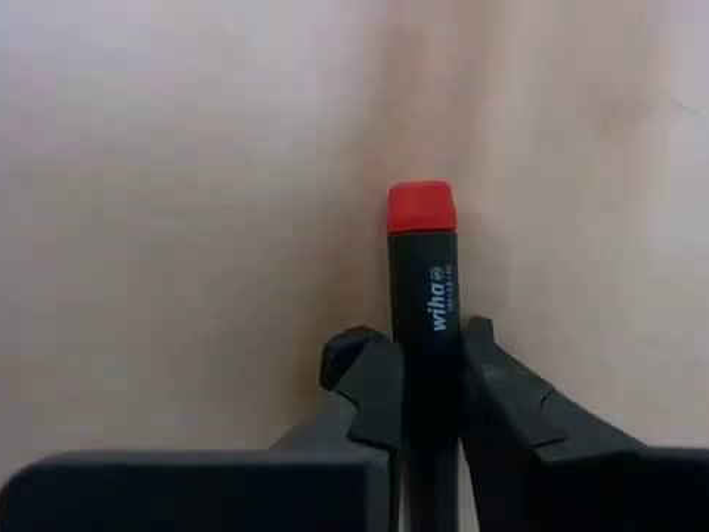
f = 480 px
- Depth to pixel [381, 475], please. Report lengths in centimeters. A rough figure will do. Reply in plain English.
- Somewhere near 4 centimeters.
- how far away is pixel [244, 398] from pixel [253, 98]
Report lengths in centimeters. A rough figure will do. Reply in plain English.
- They're about 5 centimeters apart.
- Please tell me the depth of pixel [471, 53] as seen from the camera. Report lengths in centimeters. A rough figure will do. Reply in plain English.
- 8 centimeters from the camera.
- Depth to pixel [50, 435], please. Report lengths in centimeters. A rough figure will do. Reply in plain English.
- 8 centimeters.
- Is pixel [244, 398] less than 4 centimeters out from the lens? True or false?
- false
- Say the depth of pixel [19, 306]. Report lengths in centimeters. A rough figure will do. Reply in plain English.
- Somewhere near 7 centimeters.
